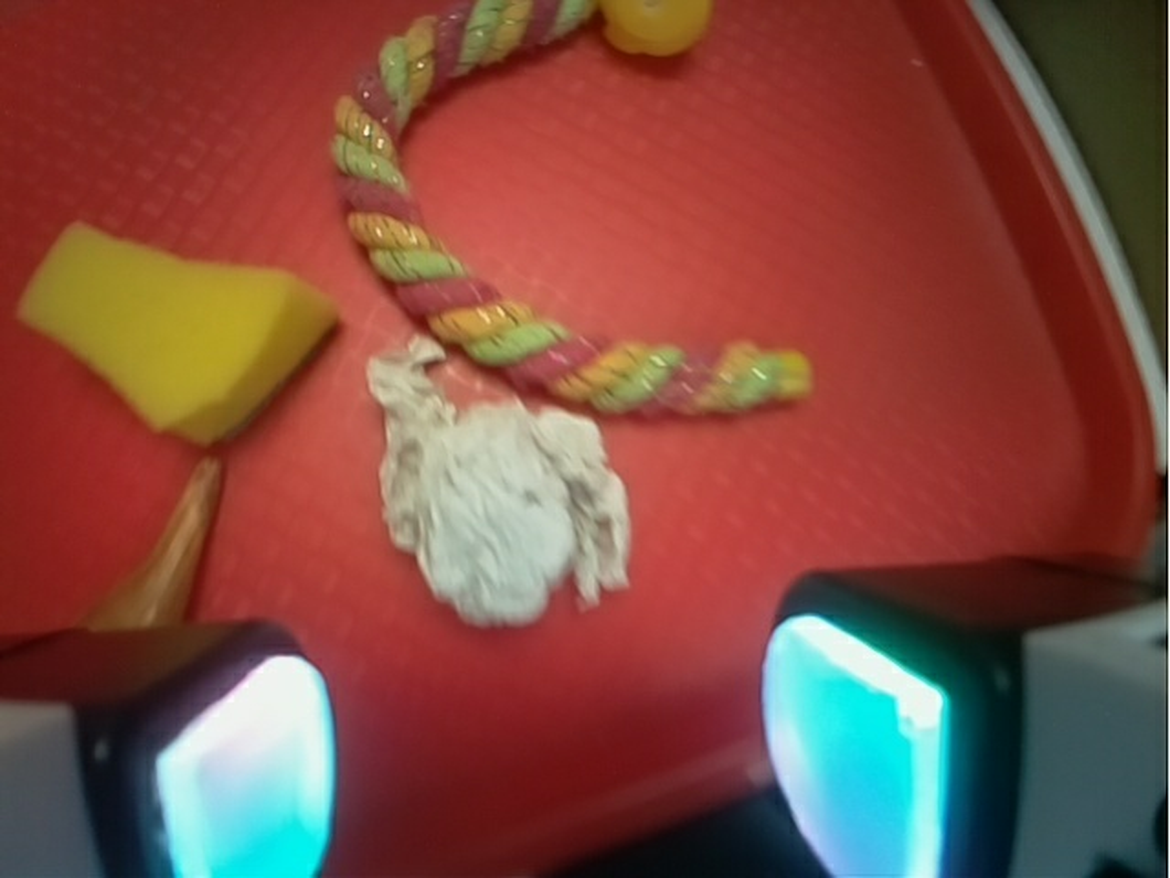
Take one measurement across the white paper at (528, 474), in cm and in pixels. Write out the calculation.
True size ≈ 5.3 cm
Edge pixels: (380, 491), (609, 465)
Size in the image = √((609 − 380)² + (491 − 465)²) = 230 px
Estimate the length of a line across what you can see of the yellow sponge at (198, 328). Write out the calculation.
True size ≈ 5.6 cm
Edge pixels: (73, 225), (275, 392)
Size in the image = √((275 − 73)² + (392 − 225)²) = 262 px
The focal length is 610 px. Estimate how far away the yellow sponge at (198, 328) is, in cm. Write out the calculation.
Depth = focal length × true size ÷ size in the image = 610 × 5.6 ÷ 262 = 13.0 cm
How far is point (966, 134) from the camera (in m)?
0.189
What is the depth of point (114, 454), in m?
0.147
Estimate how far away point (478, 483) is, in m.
0.118
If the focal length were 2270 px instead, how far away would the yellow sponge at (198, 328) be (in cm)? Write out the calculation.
Depth = focal length × true size ÷ size in the image = 2270 × 5.6 ÷ 262 = 48.5 cm
